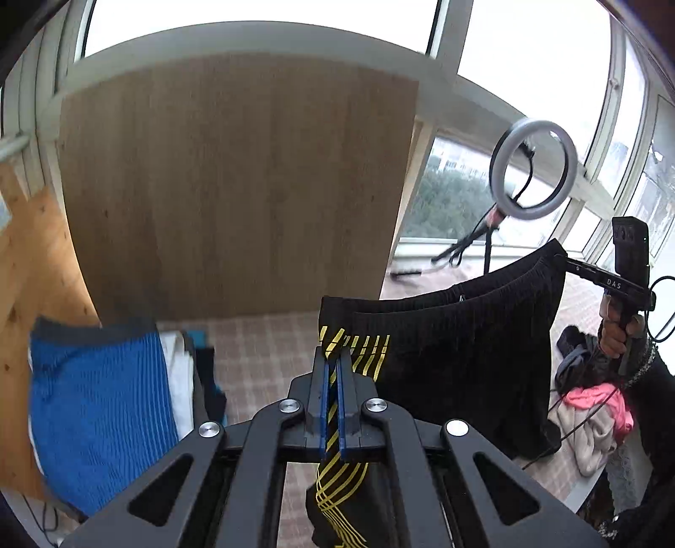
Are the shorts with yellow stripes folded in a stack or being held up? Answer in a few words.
Being held up
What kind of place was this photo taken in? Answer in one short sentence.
It is an indoor space enclosed by large windows.
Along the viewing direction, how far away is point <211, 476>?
roughly 5 centimeters
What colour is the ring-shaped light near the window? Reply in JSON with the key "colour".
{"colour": "white"}
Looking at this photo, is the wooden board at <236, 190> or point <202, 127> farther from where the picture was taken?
the wooden board at <236, 190>
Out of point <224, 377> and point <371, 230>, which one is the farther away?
point <371, 230>
